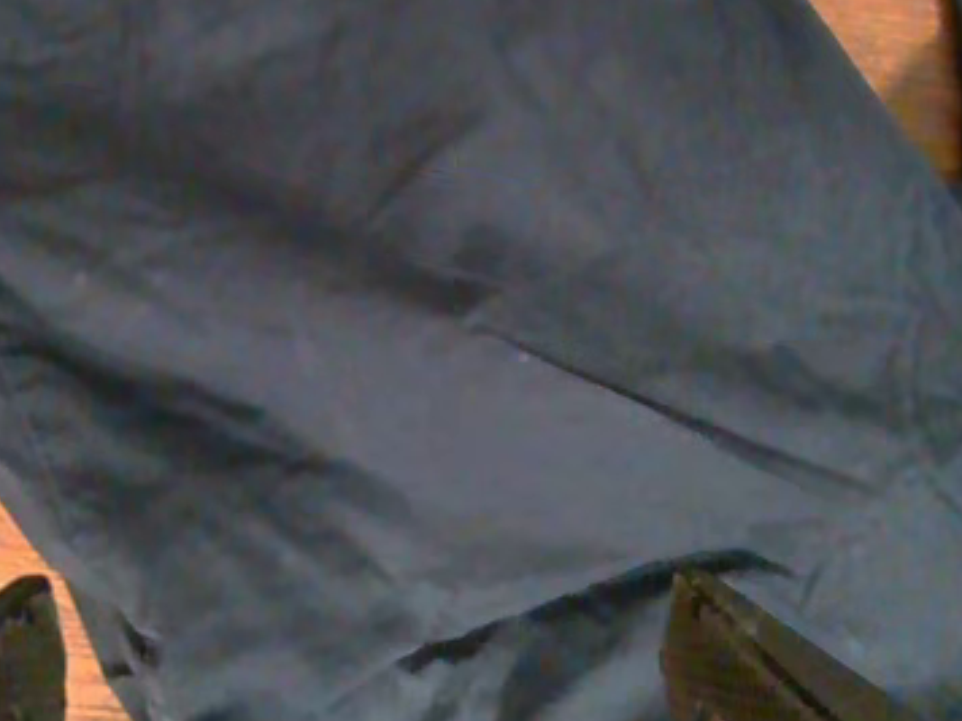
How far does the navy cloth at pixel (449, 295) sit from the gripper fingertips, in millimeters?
178
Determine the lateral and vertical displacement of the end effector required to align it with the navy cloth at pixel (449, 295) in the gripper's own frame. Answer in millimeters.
right: 25 / down: 41
